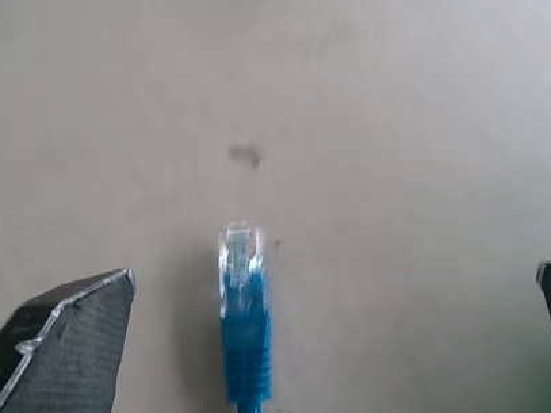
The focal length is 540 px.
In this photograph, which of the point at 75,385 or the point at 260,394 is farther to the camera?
the point at 260,394

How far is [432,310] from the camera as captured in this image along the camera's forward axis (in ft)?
0.44

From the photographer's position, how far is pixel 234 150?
0.478 ft

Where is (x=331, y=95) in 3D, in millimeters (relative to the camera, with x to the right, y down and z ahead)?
(16, -32, 154)

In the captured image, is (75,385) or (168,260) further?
(168,260)

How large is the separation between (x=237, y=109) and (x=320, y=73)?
0.03 m

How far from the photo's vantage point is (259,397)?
0.402 ft

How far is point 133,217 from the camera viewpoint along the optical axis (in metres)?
0.14

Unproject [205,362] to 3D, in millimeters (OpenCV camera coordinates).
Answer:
(-17, 37, 126)

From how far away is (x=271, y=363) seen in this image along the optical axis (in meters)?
0.13

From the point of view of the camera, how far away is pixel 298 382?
127mm

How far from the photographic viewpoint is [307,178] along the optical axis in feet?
0.48

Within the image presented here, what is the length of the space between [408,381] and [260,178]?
0.06 meters

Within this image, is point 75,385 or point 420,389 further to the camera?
point 420,389

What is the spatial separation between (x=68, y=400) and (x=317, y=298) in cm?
7.3

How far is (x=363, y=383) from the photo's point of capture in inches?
5.04

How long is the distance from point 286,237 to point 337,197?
0.060 ft

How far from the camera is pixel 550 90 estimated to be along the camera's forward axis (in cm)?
16.1

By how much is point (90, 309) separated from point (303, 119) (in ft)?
0.29

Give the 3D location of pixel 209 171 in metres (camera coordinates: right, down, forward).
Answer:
(-0.017, -0.009, 0.143)

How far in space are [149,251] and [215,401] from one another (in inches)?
1.57
